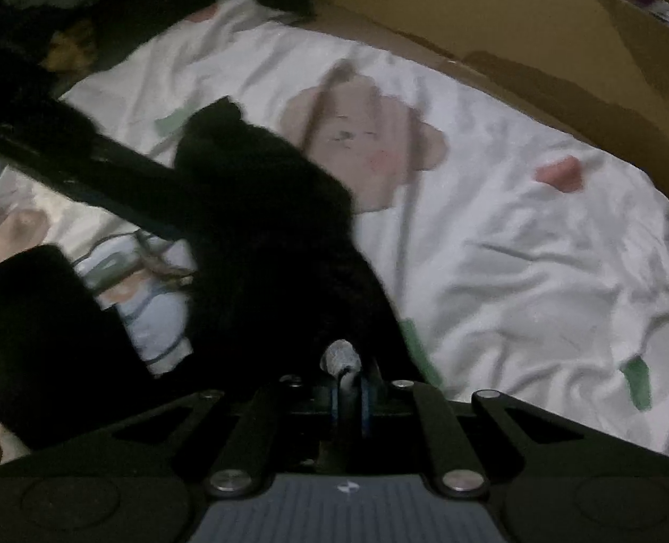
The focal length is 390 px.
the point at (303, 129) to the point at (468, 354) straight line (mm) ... 274
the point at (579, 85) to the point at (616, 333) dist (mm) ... 353
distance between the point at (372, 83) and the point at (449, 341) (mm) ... 334
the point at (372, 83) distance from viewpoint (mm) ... 449
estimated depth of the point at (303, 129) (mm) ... 394
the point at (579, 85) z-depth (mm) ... 422
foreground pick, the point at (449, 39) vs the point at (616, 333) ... point at (616, 333)
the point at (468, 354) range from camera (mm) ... 272
